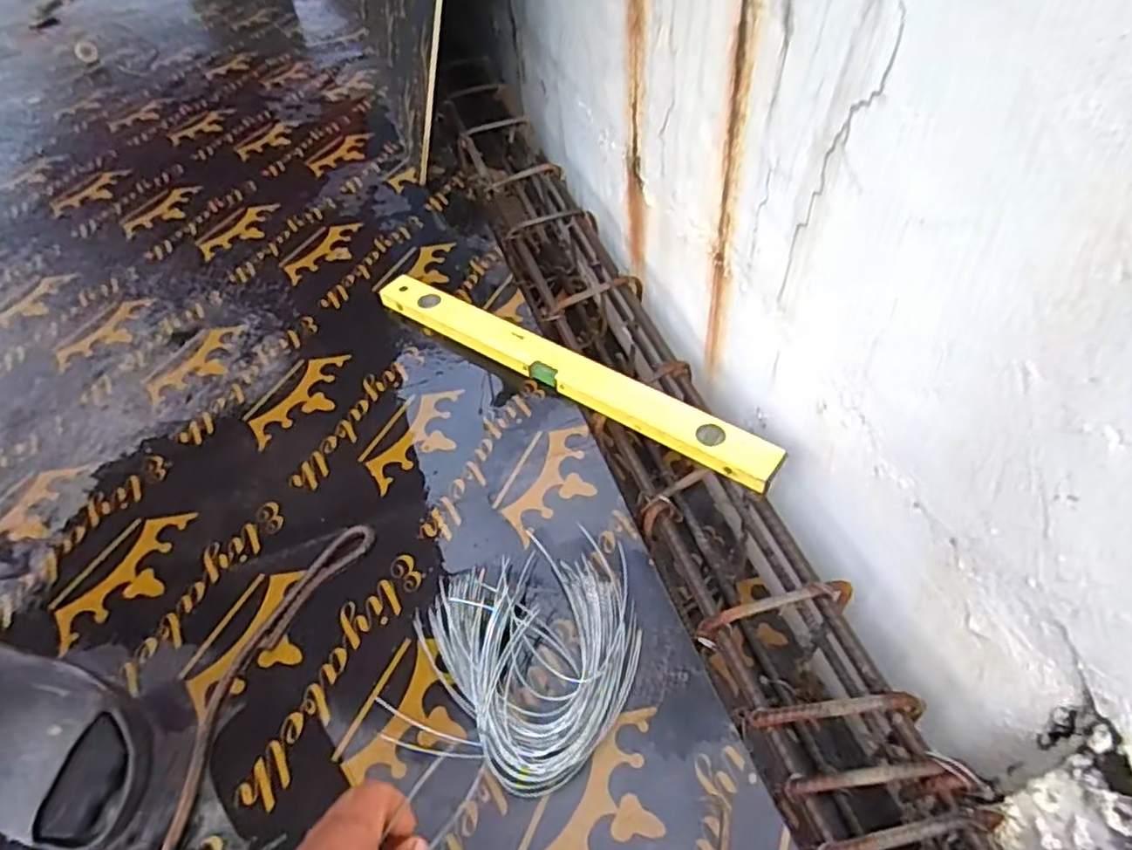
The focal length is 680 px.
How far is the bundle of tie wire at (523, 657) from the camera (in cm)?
61.3
